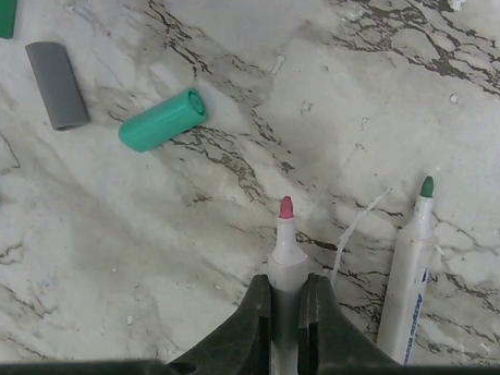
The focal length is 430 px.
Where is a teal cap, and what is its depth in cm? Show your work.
Pixel: (165, 119)
Edges: (124, 142), (203, 101)
Apparent size = √((203 − 124)² + (142 − 101)²) = 89 px
Real size ≈ 3.2 cm
Depth = focal length × real size / apparent size = 430 × 3.2 / 89 = 15.5 cm
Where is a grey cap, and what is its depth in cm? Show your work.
Pixel: (57, 85)
Edges: (43, 41), (73, 128)
Apparent size = √((73 − 43)² + (128 − 41)²) = 92 px
Real size ≈ 3.2 cm
Depth = focal length × real size / apparent size = 430 × 3.2 / 92 = 15.0 cm
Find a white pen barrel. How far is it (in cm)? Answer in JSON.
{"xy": [283, 245], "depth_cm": 13.3}
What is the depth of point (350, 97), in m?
0.143
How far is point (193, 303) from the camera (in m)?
0.177
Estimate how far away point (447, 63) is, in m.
0.134
